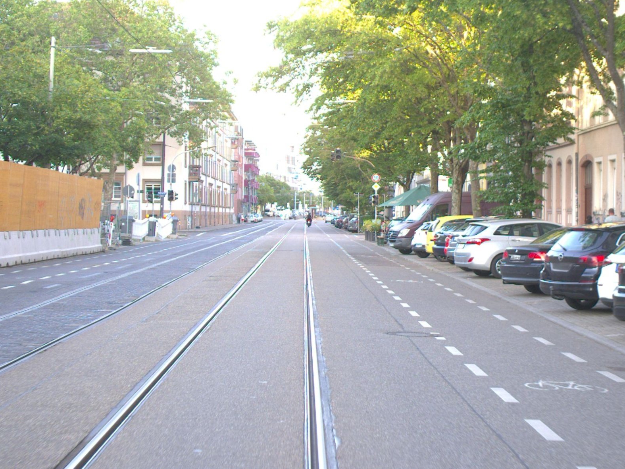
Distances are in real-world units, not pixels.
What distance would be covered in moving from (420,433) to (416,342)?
23.7 feet

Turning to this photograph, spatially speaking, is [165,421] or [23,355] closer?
[165,421]

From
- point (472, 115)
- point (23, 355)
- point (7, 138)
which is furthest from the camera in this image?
point (7, 138)

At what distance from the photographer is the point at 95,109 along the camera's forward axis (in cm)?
6355

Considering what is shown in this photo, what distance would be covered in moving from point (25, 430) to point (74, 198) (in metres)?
39.0

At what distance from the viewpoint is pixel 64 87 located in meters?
67.3

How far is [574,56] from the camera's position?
2904 centimetres

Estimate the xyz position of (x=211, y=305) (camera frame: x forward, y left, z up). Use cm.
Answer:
(2285, 170, -119)

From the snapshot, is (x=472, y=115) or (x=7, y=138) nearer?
(x=472, y=115)

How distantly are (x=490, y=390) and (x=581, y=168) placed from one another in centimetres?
4366

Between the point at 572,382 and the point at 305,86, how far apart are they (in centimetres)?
3472

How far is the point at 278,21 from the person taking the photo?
5616cm

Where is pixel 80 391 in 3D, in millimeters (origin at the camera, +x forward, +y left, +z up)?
(11825, 2017, -1357)

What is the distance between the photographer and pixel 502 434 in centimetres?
992

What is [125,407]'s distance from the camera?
35.8 feet

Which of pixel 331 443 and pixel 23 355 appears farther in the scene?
pixel 23 355

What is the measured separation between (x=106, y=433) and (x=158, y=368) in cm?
397

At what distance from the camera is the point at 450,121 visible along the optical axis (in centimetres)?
5299

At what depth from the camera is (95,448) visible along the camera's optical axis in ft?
29.6

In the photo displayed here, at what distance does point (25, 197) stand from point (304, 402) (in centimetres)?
3017

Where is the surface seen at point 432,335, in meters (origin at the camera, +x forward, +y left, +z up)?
(18.48, -1.63, -1.37)

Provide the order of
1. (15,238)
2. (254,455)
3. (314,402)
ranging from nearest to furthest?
(254,455) < (314,402) < (15,238)

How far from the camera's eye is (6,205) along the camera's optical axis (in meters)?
38.0
